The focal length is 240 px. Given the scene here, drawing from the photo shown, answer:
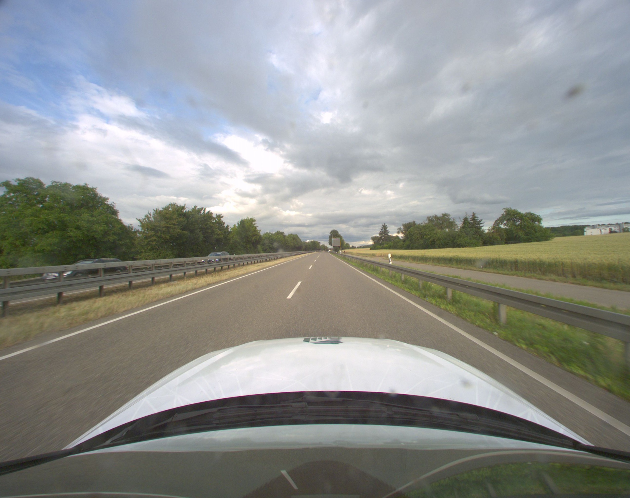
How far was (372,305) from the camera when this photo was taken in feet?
21.1

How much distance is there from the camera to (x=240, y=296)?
7917 mm

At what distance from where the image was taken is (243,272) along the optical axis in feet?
51.8

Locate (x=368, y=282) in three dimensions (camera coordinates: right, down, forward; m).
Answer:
(2.28, 1.58, 10.88)

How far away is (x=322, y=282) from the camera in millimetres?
10963

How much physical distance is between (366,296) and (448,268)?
16.7m

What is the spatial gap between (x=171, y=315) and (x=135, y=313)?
1.06 metres

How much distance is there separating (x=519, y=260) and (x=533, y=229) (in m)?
66.7

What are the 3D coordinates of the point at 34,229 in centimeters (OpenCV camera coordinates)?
(-2618, -168, 2162)

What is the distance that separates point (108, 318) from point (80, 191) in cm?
3120

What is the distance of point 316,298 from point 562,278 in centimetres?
1257

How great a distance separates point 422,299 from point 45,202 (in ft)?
126

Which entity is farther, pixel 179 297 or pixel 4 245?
pixel 4 245

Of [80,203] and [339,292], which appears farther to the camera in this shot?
[80,203]

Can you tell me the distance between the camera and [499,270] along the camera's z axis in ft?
51.3

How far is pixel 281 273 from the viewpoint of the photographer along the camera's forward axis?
15673 millimetres

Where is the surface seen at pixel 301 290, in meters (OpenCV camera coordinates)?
(-0.66, 1.60, 8.98)

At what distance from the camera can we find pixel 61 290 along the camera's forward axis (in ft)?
23.5

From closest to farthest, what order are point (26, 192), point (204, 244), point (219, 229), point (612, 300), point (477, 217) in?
1. point (612, 300)
2. point (26, 192)
3. point (204, 244)
4. point (219, 229)
5. point (477, 217)

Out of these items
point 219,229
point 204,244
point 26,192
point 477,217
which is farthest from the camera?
point 477,217

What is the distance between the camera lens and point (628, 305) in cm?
716

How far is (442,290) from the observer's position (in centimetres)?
724

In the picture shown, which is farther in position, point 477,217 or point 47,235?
point 477,217
